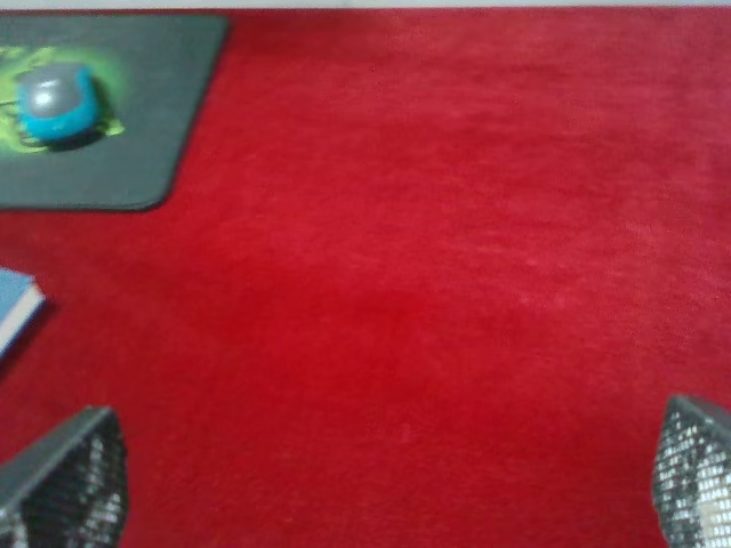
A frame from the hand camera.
Are the camera and the spot at pixel (123,27) separated by more than 50 inches? no
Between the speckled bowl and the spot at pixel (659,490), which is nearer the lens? not visible
